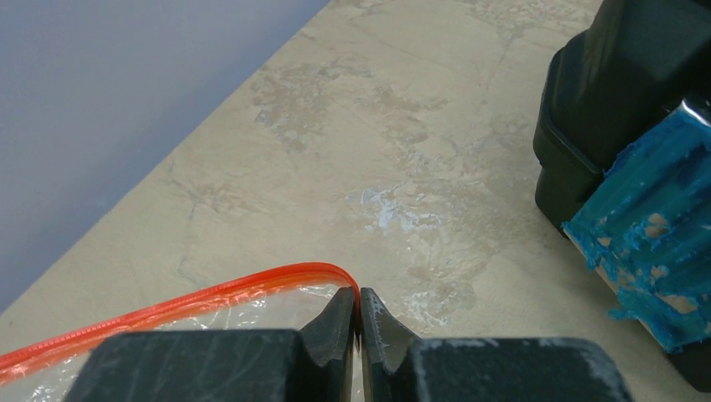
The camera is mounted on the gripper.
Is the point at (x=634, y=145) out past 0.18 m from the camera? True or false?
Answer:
False.
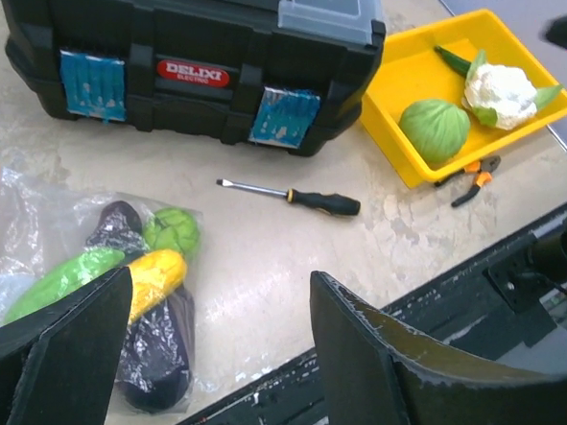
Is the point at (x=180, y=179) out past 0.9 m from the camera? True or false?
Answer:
False.
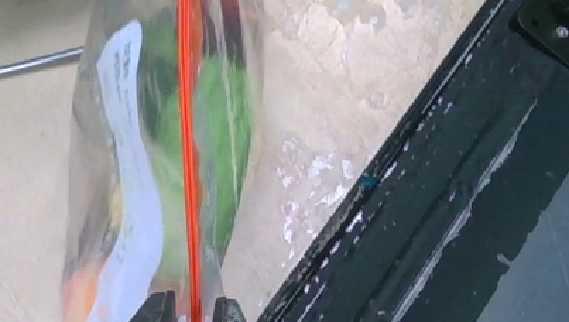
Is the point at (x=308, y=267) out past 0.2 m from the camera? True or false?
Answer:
True.
